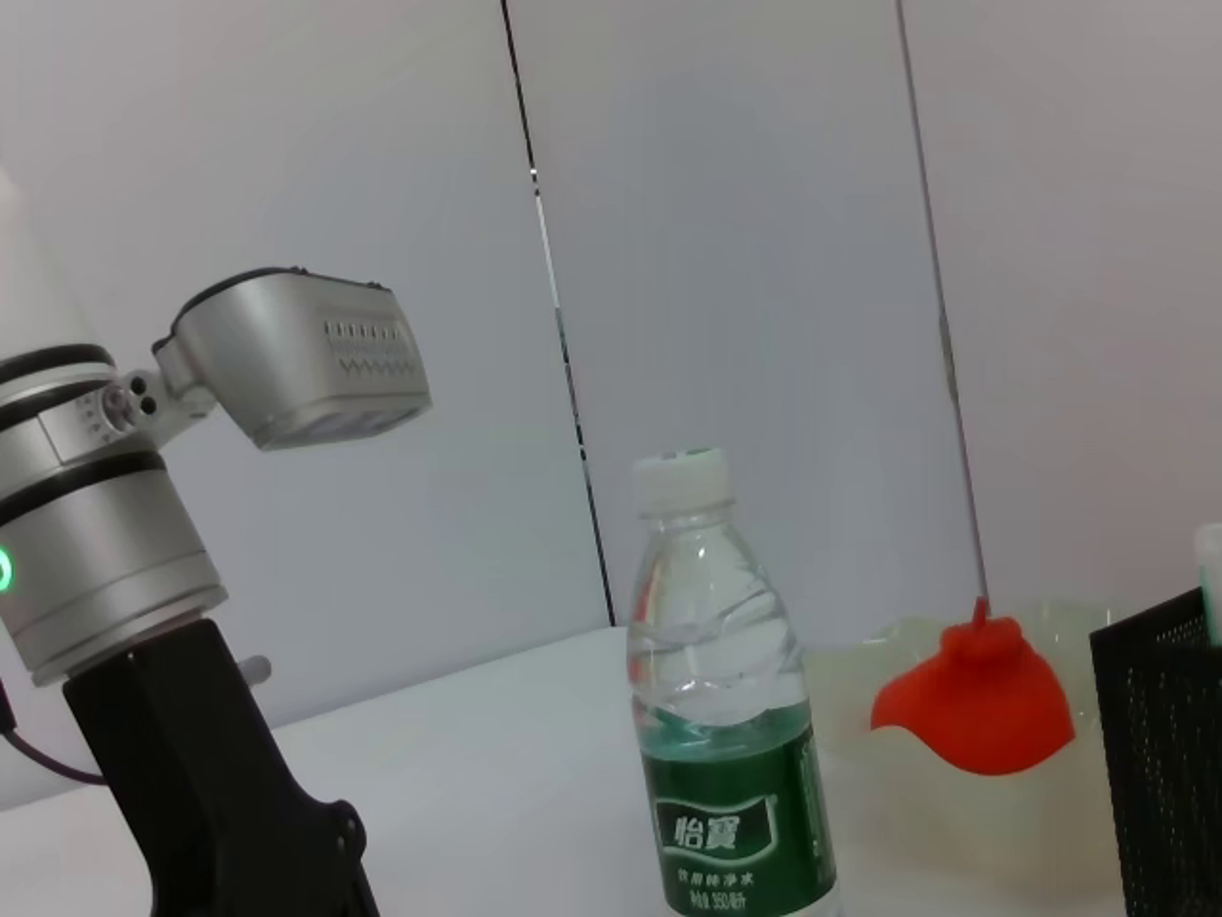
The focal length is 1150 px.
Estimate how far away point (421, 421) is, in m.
0.916
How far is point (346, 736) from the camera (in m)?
0.794
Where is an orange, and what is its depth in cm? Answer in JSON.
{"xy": [984, 700], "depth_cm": 50.1}
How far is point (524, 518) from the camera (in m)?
0.963
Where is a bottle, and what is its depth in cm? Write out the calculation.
Pixel: (726, 763)
Endpoints: (632, 704), (802, 677)
Size in pixels = √((802 - 632)² + (704 - 677)²) = 172 px
Actual size ≈ 5.8 cm
Distance from the camera = focal length × actual size / size in pixels = 1150 × 5.8 / 172 = 38.8 cm
